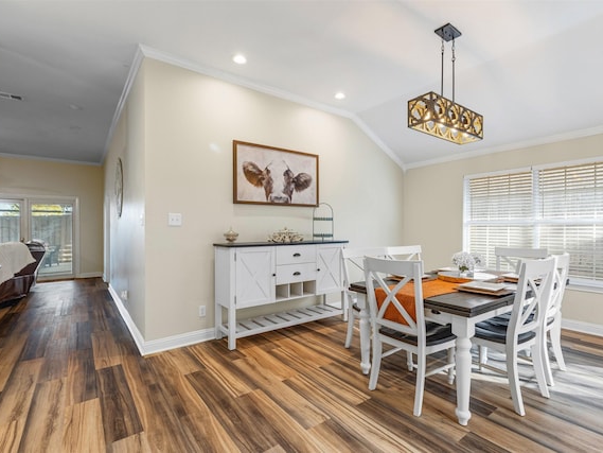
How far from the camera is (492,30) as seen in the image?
2.58 m

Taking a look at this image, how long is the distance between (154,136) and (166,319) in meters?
1.74

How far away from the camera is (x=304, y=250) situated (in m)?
3.56

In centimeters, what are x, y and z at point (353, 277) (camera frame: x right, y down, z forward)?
(74, 72, 455)

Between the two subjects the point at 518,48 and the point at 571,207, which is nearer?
the point at 518,48

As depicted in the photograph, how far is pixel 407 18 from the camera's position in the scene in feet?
8.26

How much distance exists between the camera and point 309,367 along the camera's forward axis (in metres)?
2.65

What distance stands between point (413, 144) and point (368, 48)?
7.05 feet

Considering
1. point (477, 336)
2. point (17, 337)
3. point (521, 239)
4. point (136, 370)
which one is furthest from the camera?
point (521, 239)

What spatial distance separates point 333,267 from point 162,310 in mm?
1873

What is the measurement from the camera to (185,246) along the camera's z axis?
10.6 feet

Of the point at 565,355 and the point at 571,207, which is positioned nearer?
the point at 565,355

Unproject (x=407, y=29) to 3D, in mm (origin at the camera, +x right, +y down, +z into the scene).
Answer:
(875, -1625, 2641)

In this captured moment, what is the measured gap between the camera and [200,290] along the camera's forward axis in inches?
130

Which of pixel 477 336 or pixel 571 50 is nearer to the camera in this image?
pixel 477 336

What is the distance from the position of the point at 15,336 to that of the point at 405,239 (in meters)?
5.18

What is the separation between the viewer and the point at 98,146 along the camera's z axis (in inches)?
249

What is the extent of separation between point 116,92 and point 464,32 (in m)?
3.81

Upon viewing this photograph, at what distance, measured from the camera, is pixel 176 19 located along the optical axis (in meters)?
2.59

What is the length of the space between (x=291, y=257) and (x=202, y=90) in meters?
1.95

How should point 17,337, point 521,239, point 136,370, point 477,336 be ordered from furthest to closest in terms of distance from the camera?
point 521,239 → point 17,337 → point 136,370 → point 477,336

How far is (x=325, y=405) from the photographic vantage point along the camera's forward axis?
2087mm

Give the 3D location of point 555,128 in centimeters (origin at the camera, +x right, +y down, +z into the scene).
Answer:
(289, -111, 360)
